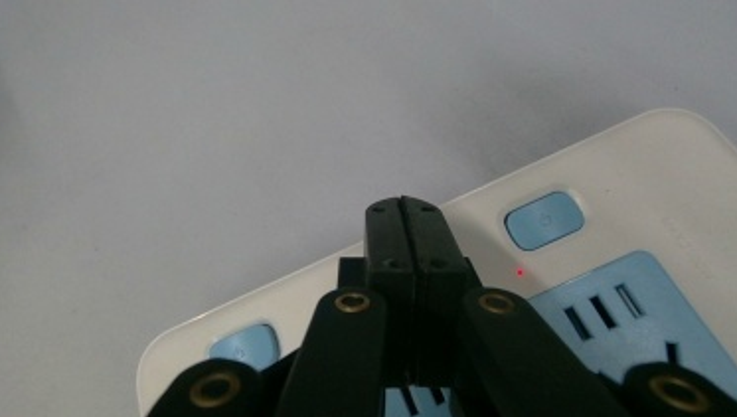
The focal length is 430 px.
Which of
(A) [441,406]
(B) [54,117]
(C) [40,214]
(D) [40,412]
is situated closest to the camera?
(A) [441,406]

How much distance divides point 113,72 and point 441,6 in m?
0.158

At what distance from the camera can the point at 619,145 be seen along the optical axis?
11.3 cm

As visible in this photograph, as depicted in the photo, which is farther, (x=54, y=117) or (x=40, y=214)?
(x=54, y=117)

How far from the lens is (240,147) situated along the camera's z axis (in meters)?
0.171

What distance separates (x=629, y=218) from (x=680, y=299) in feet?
0.068

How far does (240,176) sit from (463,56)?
0.098m

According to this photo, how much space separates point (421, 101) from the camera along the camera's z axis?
16.2cm

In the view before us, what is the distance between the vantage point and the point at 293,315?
0.113 m

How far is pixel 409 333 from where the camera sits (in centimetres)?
7.5

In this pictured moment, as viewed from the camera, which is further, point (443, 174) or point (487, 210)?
point (443, 174)

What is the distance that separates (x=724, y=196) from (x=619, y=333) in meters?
0.042

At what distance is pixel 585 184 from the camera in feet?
0.363

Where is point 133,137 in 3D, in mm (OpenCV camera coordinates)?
(-104, -32, 186)

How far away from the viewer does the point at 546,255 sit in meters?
0.106

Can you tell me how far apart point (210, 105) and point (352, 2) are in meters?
0.077

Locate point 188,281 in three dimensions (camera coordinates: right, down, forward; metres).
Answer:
(-0.066, 0.027, 0.155)

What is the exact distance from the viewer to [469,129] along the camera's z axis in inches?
6.05

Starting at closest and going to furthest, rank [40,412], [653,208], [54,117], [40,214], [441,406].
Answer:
[441,406], [653,208], [40,412], [40,214], [54,117]

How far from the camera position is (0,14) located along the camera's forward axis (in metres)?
0.242

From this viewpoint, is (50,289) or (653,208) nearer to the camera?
(653,208)

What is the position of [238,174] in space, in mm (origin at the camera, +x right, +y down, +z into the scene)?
(-51, -13, 167)

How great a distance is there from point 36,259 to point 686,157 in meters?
0.228
